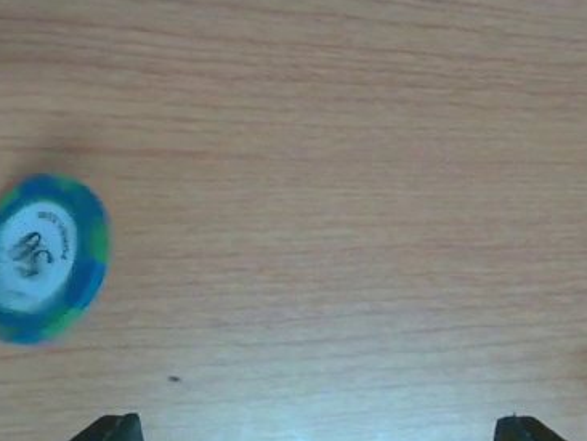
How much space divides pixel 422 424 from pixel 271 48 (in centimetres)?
12.0

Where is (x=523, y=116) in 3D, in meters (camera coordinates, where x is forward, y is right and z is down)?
(0.178, 0.066, -0.030)

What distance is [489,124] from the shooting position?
6.94 inches

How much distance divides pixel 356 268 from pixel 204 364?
50 millimetres

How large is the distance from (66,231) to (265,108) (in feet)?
0.190

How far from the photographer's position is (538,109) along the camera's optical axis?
17.9cm

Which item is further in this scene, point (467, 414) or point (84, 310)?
point (467, 414)

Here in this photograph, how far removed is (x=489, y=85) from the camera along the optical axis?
6.85 inches

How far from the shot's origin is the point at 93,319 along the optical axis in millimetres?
164

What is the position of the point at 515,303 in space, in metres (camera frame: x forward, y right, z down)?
(0.190, 0.068, 0.026)

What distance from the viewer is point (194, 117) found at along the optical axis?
0.524ft

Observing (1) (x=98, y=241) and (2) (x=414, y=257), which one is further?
(2) (x=414, y=257)

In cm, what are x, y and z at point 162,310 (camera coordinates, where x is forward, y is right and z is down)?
(16.7, -3.5, 2.4)

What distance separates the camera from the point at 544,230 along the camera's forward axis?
18.7 centimetres

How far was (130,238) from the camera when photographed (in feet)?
0.531

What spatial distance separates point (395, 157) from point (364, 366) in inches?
2.41

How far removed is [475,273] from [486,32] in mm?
69

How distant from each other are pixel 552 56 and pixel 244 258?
0.104 metres

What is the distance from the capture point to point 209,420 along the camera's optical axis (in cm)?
17.6

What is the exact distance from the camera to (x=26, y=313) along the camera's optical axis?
0.155 m
